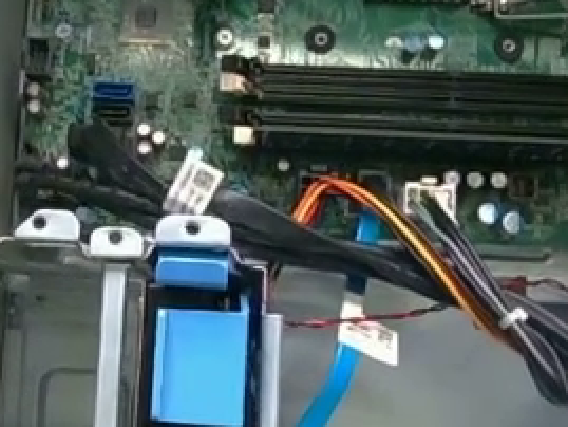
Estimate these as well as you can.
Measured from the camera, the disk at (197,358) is 18 cm away.
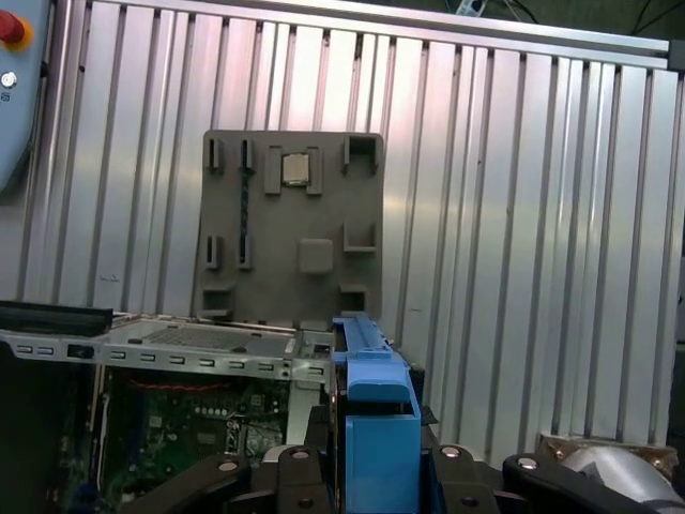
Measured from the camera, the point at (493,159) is 51 cm away.
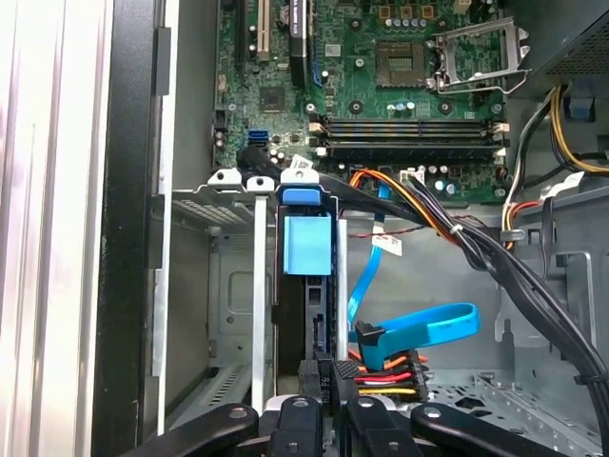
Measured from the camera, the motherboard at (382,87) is 32 cm away.
